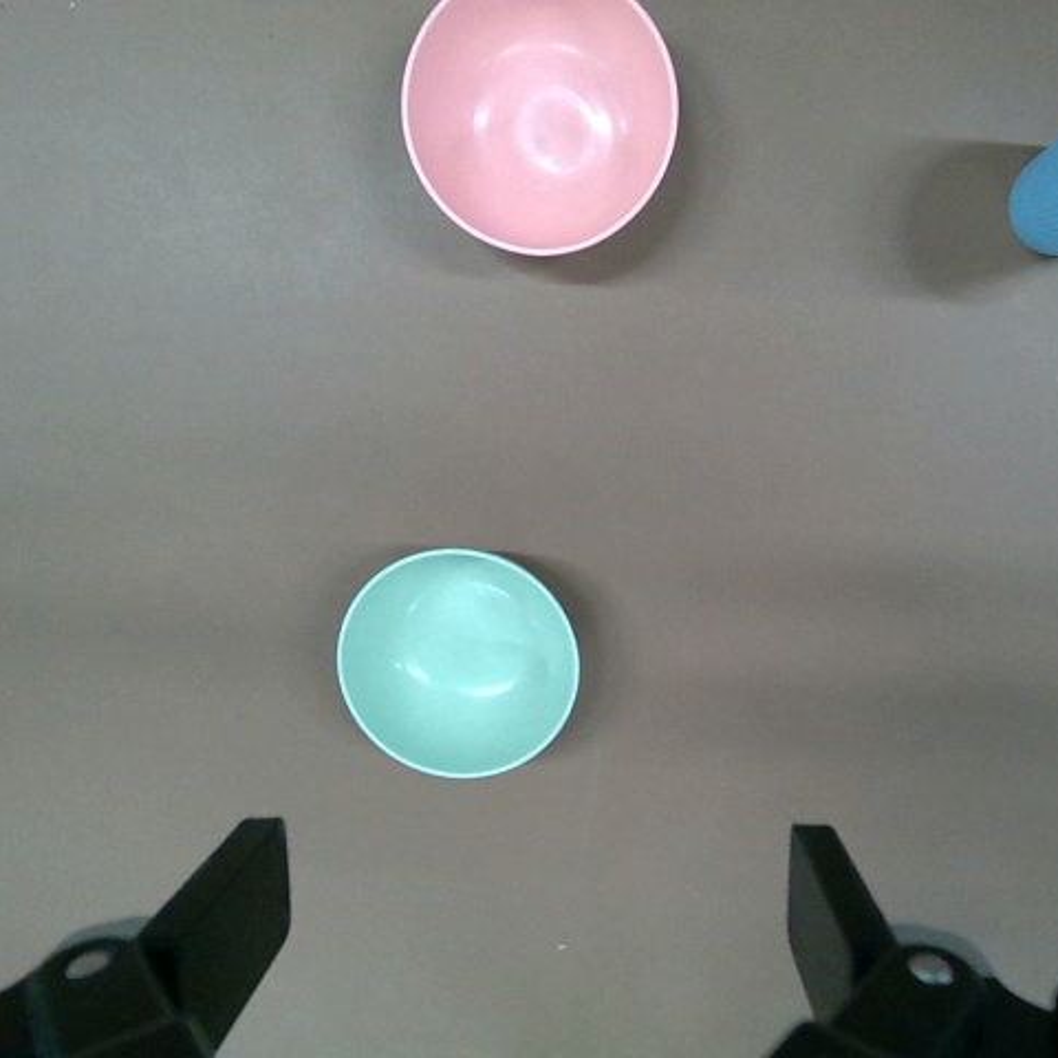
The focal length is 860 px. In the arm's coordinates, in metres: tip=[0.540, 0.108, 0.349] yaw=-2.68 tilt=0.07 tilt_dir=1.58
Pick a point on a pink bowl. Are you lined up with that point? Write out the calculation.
Pink bowl: pixel (536, 100)
Spot straight below the gripper: (596, 527)
Offset right in the image ≈ -0.029 m
Offset up in the image ≈ 0.234 m
Image right, in the arm's axes = (cos(yaw), sin(yaw)) = (cos(-2.68), sin(-2.68)) = (-0.895, -0.445)
Image up, in the arm's axes = (-sin(yaw), cos(yaw)) = (0.445, -0.895)
Move = offset right * image right + offset up * image up = -0.029 * (-0.895, -0.445) + 0.234 * (0.445, -0.895) = (0.130, -0.197) m
New position = tip + move = (0.540, 0.108) + (0.130, -0.197) = (0.670, -0.089) m
Distance to move = sqrt(0.130^2 + (-0.197)^2) = 0.236 m
Lined up (within 0.02 m)? 0.236 >= 0.02, so no
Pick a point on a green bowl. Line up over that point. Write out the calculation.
Green bowl: pixel (457, 649)
Spot straight below the gripper: (596, 527)
Offset right in the image ≈ -0.087 m
Offset up in the image ≈ -0.075 m
Image right, in the arm's axes = (cos(yaw), sin(yaw)) = (cos(-2.68), sin(-2.68)) = (-0.895, -0.445)
Image up, in the arm's axes = (-sin(yaw), cos(yaw)) = (0.445, -0.895)
Move = offset right * image right + offset up * image up = -0.087 * (-0.895, -0.445) + (-0.075) * (0.445, -0.895) = (0.044, 0.106) m
New position = tip + move = (0.540, 0.108) + (0.044, 0.106) = (0.584, 0.214) m
Distance to move = sqrt(0.044^2 + 0.106^2) = 0.115 m
Already lined up (within 0.02 m)? 0.115 >= 0.02, so no
